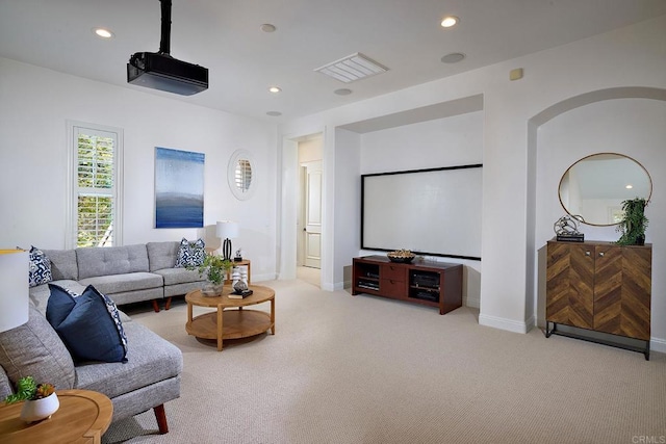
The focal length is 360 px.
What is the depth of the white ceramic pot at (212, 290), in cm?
367.6
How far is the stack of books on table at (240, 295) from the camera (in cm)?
364.9
